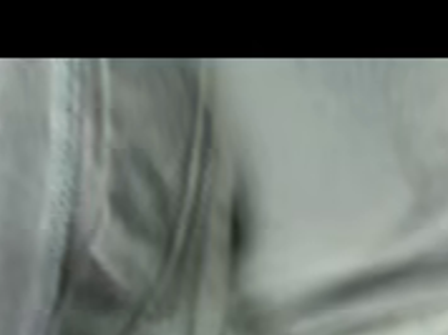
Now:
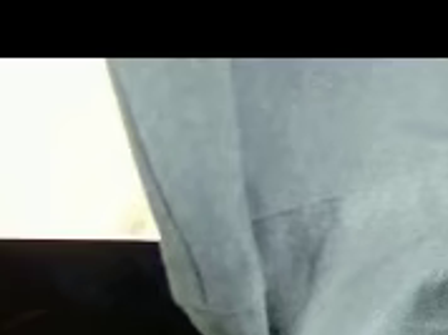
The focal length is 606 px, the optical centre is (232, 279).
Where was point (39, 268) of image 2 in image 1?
out of view
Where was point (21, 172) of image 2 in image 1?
out of view
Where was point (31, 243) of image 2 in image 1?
out of view
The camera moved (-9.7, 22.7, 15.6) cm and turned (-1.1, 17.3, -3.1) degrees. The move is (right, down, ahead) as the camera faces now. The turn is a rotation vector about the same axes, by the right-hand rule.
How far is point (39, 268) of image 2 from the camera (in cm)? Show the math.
Match in image 1: out of view, so can't triangulate
Depth ≈ 13.8 cm
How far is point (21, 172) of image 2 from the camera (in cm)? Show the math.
Match in image 1: out of view, so can't triangulate
Depth ≈ 12.5 cm
